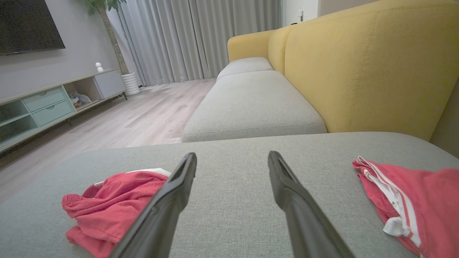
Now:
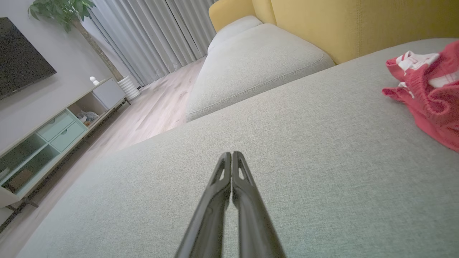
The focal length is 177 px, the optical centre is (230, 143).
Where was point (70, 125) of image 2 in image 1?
[59, 102]
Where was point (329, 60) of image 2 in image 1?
[322, 124]
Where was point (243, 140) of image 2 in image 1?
[236, 180]
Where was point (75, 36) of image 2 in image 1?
[96, 20]
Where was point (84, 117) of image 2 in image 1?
[76, 98]
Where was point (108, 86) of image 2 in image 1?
[111, 76]
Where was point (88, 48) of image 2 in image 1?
[104, 35]
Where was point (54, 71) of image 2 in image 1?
[63, 46]
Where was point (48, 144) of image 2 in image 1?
[29, 115]
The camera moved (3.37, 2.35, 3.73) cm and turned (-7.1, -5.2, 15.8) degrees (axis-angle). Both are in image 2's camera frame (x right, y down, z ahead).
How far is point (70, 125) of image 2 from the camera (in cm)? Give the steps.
Same point in image 1: (59, 102)
Lens distortion: too large to triangulate
Depth: about 192.2 cm
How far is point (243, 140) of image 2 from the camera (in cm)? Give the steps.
Same point in image 1: (236, 180)
Lens distortion: small
Without the rotation = (236, 180) rotated by (7.1, 5.2, -15.8) degrees = (259, 153)
Shift in x = 259 - 243 = 16 px
Pixels from centre = 259 - 230 = 29 px
Depth = (focal length * move right - pixels from centre * move ahead) / shift = (177 * 3.37 - 29 * 3.73) / 16 = (596.49 - 108.17) / 16 = 488.32 / 16 = 30.5 cm
